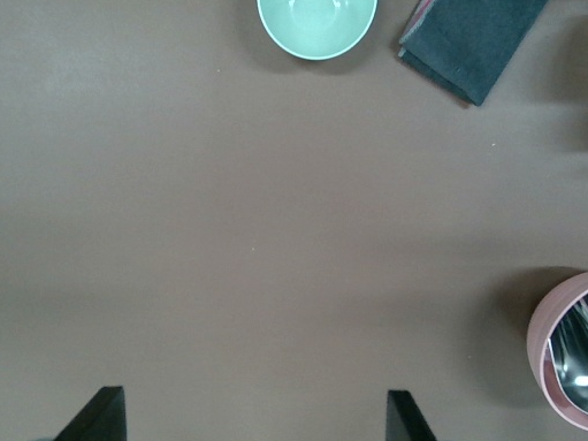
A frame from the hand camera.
Input: What's the distance from my viewpoint to the pink bowl @ (x=549, y=344) in meters?
Output: 0.515 metres.
Input: If I'm looking through this camera, how far away is the spot at pixel (x=8, y=173) in meters?
Output: 0.524 metres.
Input: What is the depth value of the spot at pixel (x=426, y=289) in meters?
Output: 0.563 metres.
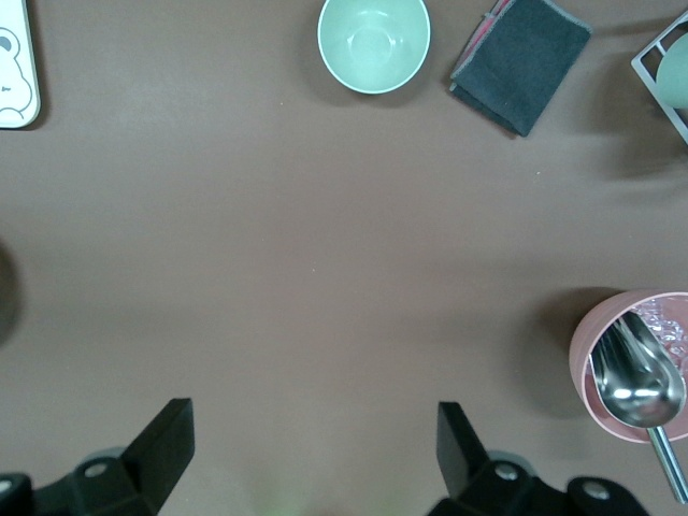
Input: What's the distance from my viewpoint to the spot at pixel (x=161, y=356) in meters?
Output: 0.575 metres.
Input: If I'm looking through this camera, how far away is the metal scoop @ (x=633, y=383) in meters?
Output: 0.516 metres.
Input: What is the depth value of the spot at pixel (x=246, y=59) in meters?
Output: 0.490 metres.
